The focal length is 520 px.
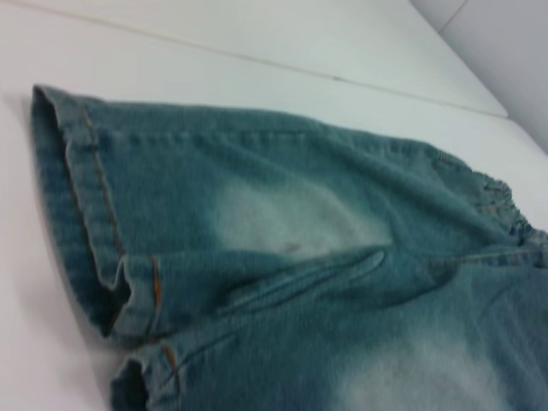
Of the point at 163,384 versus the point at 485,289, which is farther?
the point at 485,289

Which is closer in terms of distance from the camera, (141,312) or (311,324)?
(141,312)

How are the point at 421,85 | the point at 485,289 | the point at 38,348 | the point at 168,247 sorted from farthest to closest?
the point at 421,85, the point at 485,289, the point at 168,247, the point at 38,348

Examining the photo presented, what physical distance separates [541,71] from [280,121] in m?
0.682

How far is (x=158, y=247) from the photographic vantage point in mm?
289

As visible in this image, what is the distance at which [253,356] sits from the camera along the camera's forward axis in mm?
266

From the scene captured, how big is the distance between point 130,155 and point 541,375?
1.139 ft

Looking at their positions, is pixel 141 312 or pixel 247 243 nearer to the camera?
pixel 141 312

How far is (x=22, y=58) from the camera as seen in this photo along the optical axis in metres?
0.333

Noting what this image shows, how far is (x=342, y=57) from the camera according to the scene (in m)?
0.653

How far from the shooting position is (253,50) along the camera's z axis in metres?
0.524

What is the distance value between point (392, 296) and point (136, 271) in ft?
0.619

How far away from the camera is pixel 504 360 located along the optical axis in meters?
0.389

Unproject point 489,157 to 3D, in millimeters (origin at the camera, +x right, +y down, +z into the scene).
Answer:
(295, -67, 703)

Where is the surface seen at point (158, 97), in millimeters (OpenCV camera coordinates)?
(-80, -82, 385)

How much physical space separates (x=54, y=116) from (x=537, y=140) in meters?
0.851

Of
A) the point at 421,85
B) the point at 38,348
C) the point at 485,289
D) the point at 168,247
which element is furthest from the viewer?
the point at 421,85

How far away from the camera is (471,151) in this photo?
0.681 m

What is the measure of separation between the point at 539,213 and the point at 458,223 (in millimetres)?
247

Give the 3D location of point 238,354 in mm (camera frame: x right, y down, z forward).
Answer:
(-15, 73, 259)

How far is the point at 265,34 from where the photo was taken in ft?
1.864

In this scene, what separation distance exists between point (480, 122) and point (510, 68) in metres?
0.224

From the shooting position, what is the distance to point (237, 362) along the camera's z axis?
0.258 m
